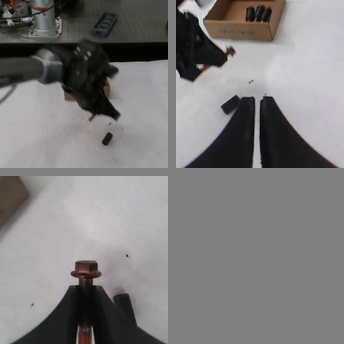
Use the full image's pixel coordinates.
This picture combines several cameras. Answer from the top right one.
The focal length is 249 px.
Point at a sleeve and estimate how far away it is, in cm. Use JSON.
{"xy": [229, 105], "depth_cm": 41.4}
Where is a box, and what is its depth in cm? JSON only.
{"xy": [225, 30], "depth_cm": 52.3}
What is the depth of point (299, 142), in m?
0.080
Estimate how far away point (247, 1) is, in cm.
62.5
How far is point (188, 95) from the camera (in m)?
0.460
